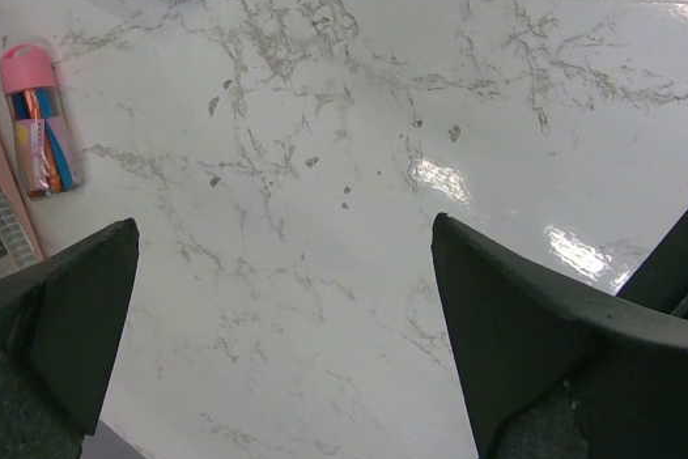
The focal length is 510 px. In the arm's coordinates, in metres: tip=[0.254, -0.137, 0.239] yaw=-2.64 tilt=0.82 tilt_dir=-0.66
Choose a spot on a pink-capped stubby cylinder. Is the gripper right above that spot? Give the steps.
Pink-capped stubby cylinder: at (39, 122)
Where the gripper would land: (416, 147)
Gap right in the picture ~ -0.305 m
Gap up in the picture ~ 0.014 m
Picture right, in the arm's axes = (cos(yaw), sin(yaw)) = (cos(-2.64), sin(-2.64)) = (-0.877, -0.481)
Picture up, in the arm's axes = (-sin(yaw), cos(yaw)) = (0.481, -0.877)
Move = gap right * picture right + gap up * picture up = -0.305 * (-0.877, -0.481) + 0.014 * (0.481, -0.877) = (0.274, 0.134) m
New position = tip + move = (0.254, -0.137) + (0.274, 0.134) = (0.528, -0.003) m
Length of the move = sqrt(0.274**2 + 0.134**2) = 0.305 m
Lined up (within 0.02 m)? 0.305 >= 0.02, so no
